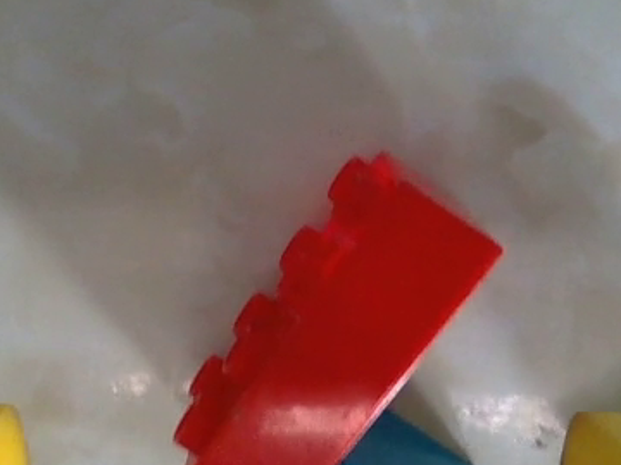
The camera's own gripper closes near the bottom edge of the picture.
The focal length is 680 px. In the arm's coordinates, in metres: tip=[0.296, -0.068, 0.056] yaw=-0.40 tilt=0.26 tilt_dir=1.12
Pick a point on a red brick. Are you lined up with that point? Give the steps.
Red brick: pixel (344, 348)
Going straight down, the gripper lands at: (293, 395)
Error right in the image: about 0.009 m
Error up in the image: about 0.008 m
Image right, in the arm's axes = (cos(yaw), sin(yaw)) = (cos(-0.40), sin(-0.40)) = (0.921, -0.389)
Image up, in the arm's axes = (-sin(yaw), cos(yaw)) = (0.389, 0.921)
Move = error right * image right + error up * image up = 0.009 * (0.921, -0.389) + 0.008 * (0.389, 0.921) = (0.011, 0.004) m
Goal = tip + move = (0.296, -0.068) + (0.011, 0.004) = (0.307, -0.064) m
Distance to move = sqrt(0.011^2 + 0.004^2) = 0.012 m
Lined up (within 0.02 m)? 0.012 < 0.02, so yes
